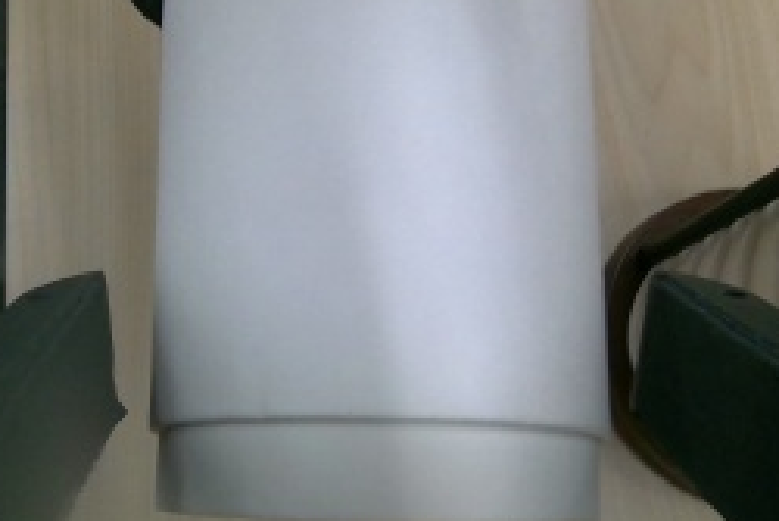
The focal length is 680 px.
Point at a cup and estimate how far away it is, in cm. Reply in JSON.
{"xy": [378, 204], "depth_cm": 8.8}
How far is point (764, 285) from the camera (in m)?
0.159
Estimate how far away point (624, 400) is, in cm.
22.1
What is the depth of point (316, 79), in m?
0.092
